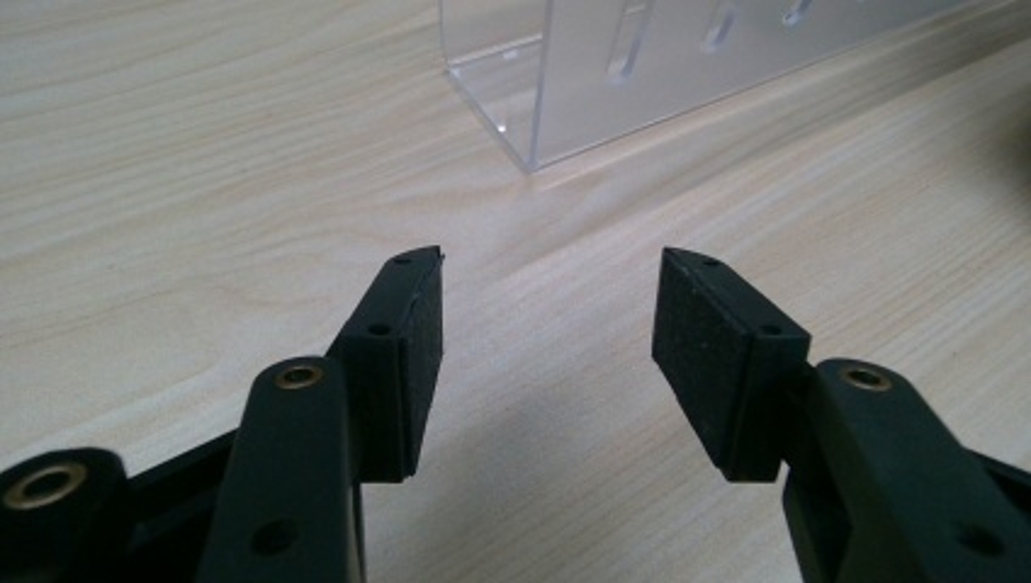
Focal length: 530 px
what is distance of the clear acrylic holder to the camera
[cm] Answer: Approx. 14.8 cm.
